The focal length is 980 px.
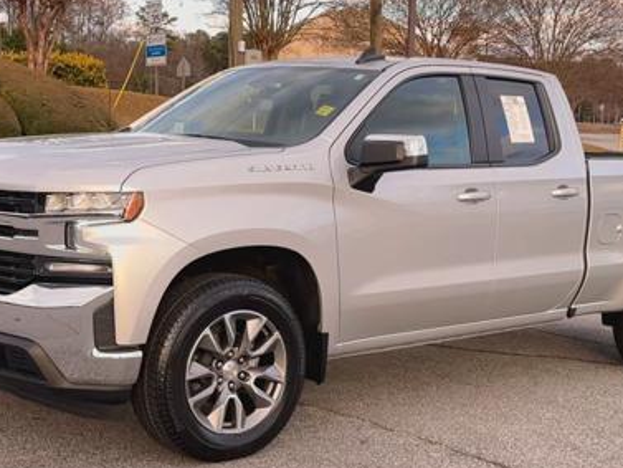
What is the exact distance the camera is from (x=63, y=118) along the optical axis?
2101cm

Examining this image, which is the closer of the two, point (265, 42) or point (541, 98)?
point (541, 98)

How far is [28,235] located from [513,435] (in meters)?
2.61

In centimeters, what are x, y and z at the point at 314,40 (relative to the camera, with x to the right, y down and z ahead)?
(16, -929, 4732)

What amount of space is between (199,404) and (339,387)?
63.8 inches

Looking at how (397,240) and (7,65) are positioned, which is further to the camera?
(7,65)

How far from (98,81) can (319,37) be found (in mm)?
12127

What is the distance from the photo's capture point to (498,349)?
6.97 metres

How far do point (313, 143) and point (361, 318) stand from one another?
35.4 inches

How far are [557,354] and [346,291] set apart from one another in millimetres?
2737

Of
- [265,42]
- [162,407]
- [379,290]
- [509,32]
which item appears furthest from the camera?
[509,32]

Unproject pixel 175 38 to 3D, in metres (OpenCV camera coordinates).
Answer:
(-9.63, -13.85, 70.01)

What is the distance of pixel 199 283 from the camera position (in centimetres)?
428

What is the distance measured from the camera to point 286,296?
486 cm

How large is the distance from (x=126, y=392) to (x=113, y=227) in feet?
2.30

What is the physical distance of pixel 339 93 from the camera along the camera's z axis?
512 centimetres

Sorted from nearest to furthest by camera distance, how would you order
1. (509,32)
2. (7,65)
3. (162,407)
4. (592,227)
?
(162,407), (592,227), (7,65), (509,32)

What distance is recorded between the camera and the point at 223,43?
2673 inches

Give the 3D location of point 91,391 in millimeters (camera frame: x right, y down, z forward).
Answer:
(-902, 644, 4006)

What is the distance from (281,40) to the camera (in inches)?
1636

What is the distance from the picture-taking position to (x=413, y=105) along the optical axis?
526 centimetres

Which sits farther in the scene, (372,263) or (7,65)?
(7,65)

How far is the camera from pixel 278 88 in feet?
17.8
